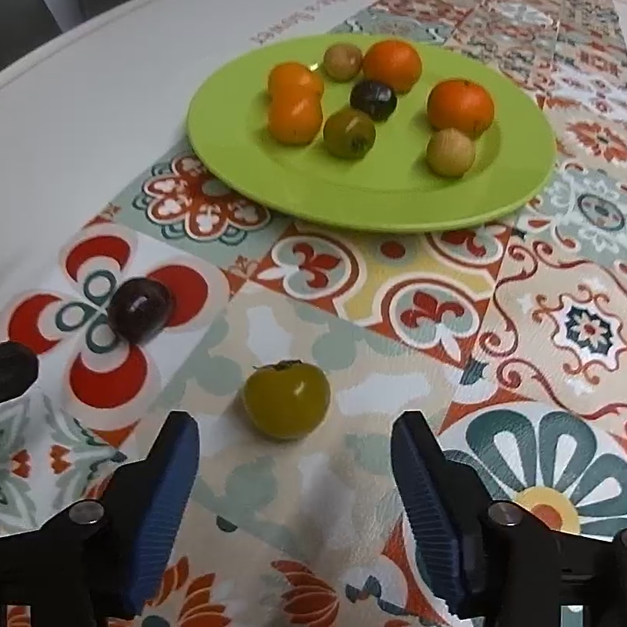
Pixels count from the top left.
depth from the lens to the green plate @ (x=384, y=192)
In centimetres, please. Roughly 23.2 centimetres.
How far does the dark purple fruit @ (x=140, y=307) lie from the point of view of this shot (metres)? About 0.177 metres.
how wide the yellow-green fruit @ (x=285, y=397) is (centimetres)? About 2.8 centimetres across.
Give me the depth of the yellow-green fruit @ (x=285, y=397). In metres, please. Roughly 0.148 metres from the viewpoint.
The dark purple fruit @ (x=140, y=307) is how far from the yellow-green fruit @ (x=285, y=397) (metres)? The distance is about 0.070 metres.
